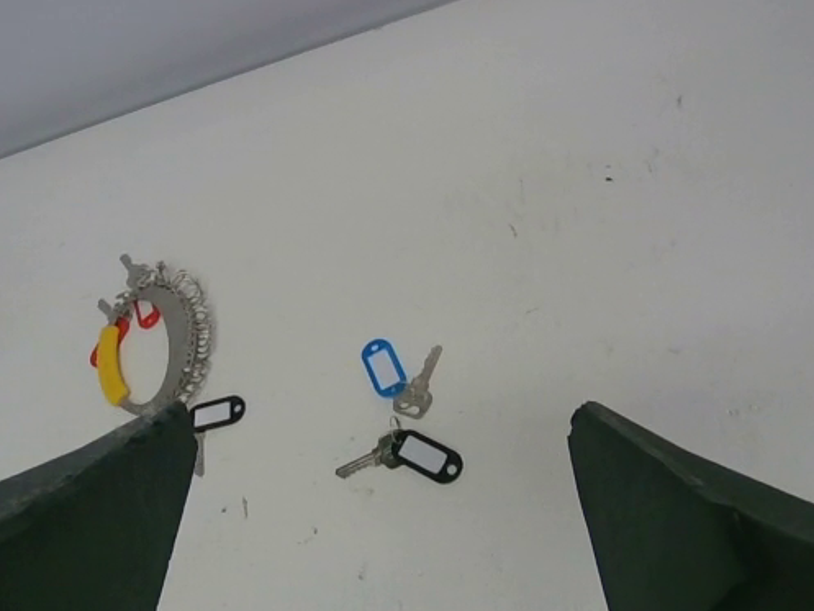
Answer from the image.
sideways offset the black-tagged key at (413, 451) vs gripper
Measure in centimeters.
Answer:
1.6 cm to the right
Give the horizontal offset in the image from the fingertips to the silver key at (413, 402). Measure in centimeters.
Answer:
1.7 cm to the right
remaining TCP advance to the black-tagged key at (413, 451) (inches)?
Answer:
approx. 4.7 in
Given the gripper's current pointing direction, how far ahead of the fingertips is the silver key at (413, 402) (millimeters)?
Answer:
approx. 152 mm
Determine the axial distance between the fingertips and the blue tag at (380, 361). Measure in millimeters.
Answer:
approx. 187 mm
